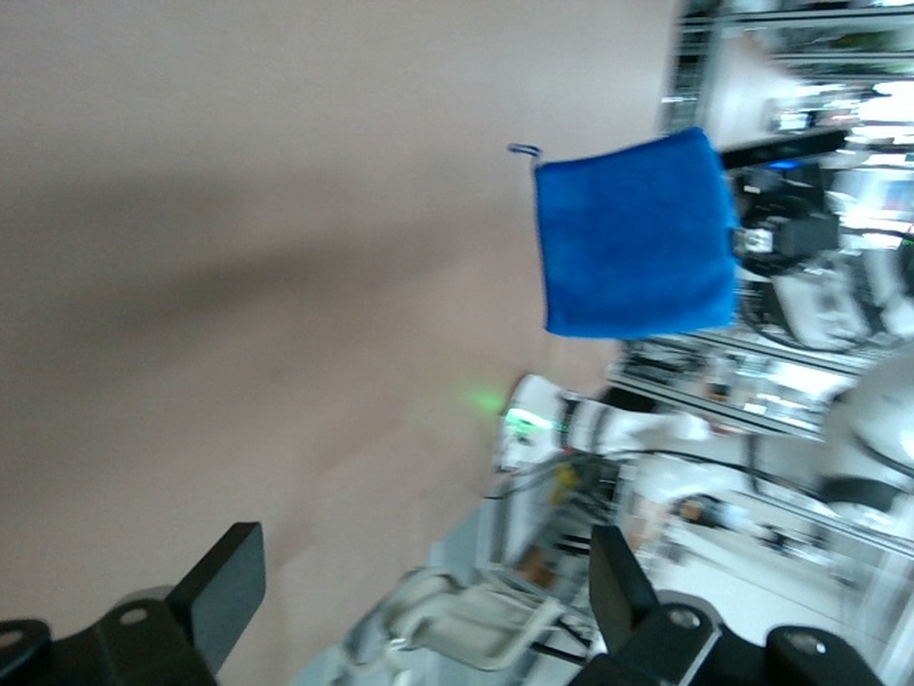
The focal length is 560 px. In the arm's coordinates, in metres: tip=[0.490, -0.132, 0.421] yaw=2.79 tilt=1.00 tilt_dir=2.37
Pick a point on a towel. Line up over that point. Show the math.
Towel: pixel (636, 222)
Where the gripper would land: left of the image
Offset right in the image ≈ 0.355 m
Offset up in the image ≈ 0.026 m
Image right, in the arm's axes = (cos(yaw), sin(yaw)) = (cos(2.79), sin(2.79)) = (-0.939, 0.344)
Image up, in the arm's axes = (-sin(yaw), cos(yaw)) = (-0.344, -0.939)
Move = offset right × image right + offset up × image up = 0.355 × (-0.939, 0.344) + 0.026 × (-0.344, -0.939) = (-0.342, 0.098) m
Goal = tip + move = (0.490, -0.132) + (-0.342, 0.098) = (0.148, -0.034) m
Distance to move = √((-0.342)² + 0.098²) = 0.356 m
Lined up already (within 0.02 m)? 0.356 ≥ 0.02, so no
